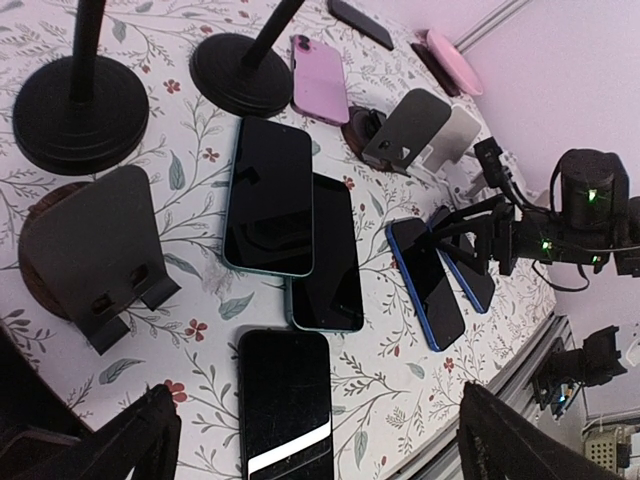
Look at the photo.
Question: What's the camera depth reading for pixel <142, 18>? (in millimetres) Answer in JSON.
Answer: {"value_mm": 272}

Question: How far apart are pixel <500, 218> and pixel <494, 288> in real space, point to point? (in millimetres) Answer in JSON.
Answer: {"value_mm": 166}

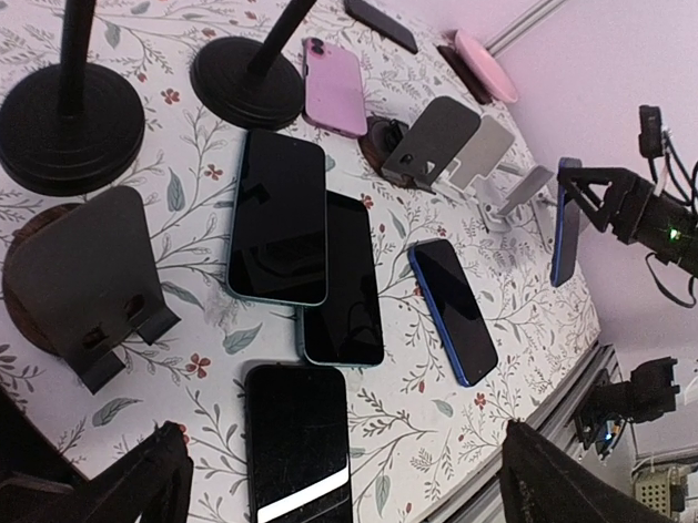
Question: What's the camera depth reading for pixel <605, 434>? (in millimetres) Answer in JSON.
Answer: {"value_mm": 490}

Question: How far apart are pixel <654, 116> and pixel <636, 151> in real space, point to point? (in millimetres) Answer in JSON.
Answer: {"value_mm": 426}

